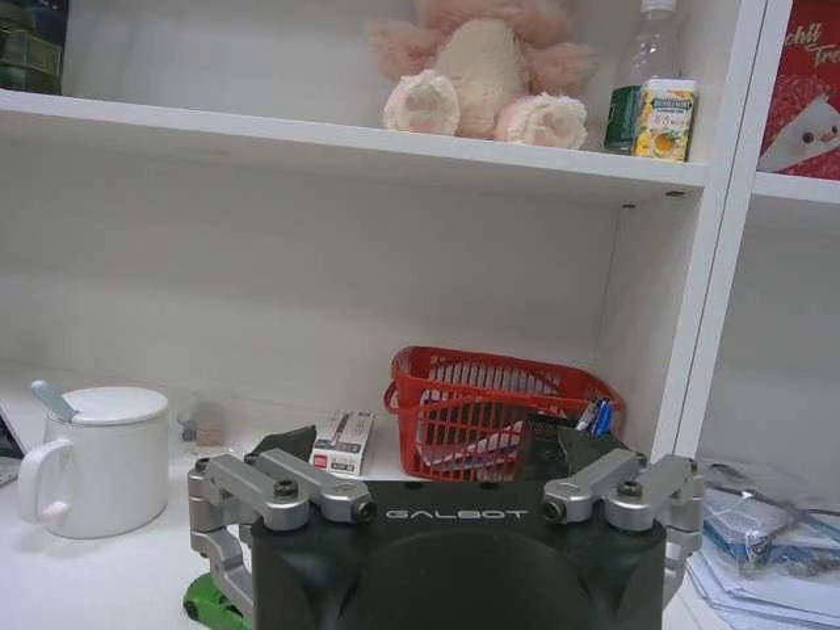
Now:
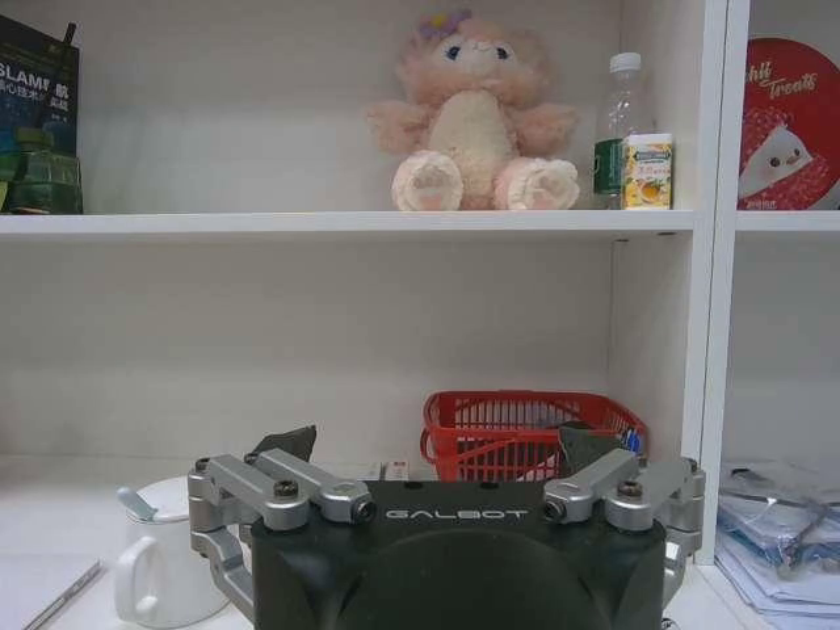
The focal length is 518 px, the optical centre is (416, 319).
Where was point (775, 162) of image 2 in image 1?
[808, 137]
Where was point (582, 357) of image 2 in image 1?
[570, 329]
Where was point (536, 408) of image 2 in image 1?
[515, 376]
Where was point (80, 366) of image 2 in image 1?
[50, 275]
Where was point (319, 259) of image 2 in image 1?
[307, 191]
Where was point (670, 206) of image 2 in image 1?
[683, 162]
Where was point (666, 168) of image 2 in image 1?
[684, 119]
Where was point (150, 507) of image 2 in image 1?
[71, 408]
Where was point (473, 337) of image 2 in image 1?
[458, 294]
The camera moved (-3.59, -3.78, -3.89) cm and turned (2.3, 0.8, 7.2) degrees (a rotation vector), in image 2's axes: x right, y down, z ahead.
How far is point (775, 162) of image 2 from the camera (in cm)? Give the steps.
Match in image 1: (808, 137)
Lens distortion: small
Without the rotation = (808, 137) rotated by (-2.3, -0.8, -7.2) degrees = (767, 116)
Disparity in y = 116 - 162 = -46 px
Pixels from centre = 116 - 319 = -203 px
Depth = (focal length · move down - pixels from centre · move ahead) / disparity = (518 · (-3.78) - (-203) · (-3.89)) / (-46) = (-1958.04 - 789.67) / (-46) = -2747.71 / (-46) = 59.7 cm
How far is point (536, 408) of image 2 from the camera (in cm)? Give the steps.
Match in image 1: (515, 376)
Lens distortion: small
Without the rotation = (515, 376) rotated by (-2.3, -0.8, -7.2) degrees = (516, 384)
Disparity in y = 384 - 408 = -24 px
Pixels from centre = 384 - 319 = 65 px
Depth = (focal length · move down - pixels from centre · move ahead) / disparity = (518 · (-3.78) - 65 · (-3.89)) / (-24) = (-1958.04 - (-252.85)) / (-24) = -1705.19 / (-24) = 71.0 cm
